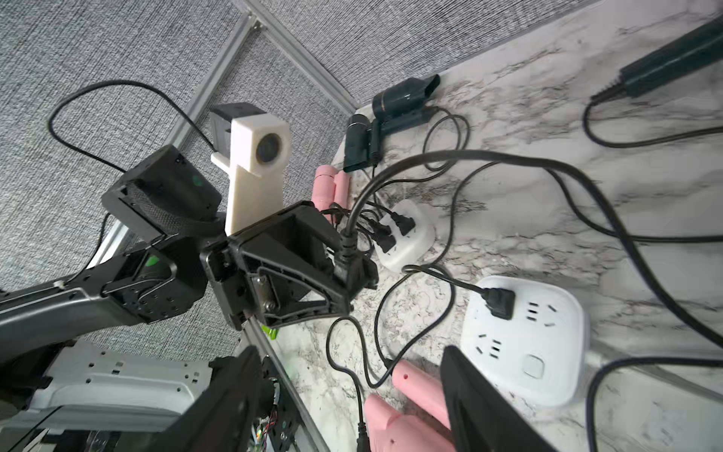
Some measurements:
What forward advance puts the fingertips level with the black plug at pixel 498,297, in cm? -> 12.7 centimetres
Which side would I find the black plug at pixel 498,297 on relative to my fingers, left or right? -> right
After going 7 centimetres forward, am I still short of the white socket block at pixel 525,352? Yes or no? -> yes
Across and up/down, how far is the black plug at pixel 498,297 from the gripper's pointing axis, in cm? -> right 14.1 centimetres, then down 8.5 centimetres
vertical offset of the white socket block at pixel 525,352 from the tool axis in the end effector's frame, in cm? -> down 11.6 centimetres
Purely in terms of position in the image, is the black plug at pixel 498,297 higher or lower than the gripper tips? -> higher
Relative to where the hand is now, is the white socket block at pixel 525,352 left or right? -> right
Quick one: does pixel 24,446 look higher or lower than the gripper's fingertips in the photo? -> lower
